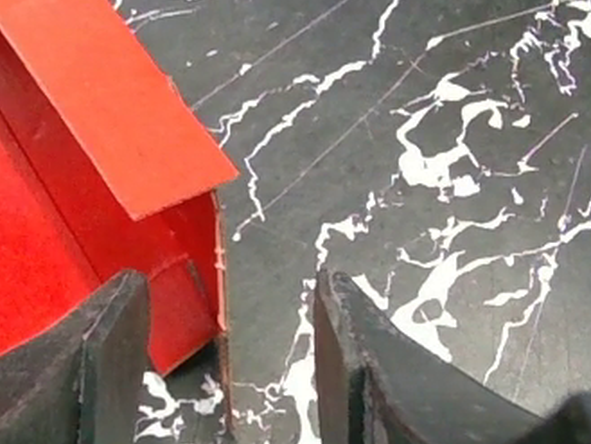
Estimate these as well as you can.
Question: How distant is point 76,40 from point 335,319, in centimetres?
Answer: Approximately 7.7 cm

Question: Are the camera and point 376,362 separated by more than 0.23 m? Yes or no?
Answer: No

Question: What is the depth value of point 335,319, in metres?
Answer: Approximately 0.114 m

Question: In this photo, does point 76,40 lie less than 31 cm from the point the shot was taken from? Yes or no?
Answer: Yes

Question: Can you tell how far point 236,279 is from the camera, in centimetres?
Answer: Approximately 22.2 cm

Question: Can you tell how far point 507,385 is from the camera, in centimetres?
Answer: Approximately 21.1 cm

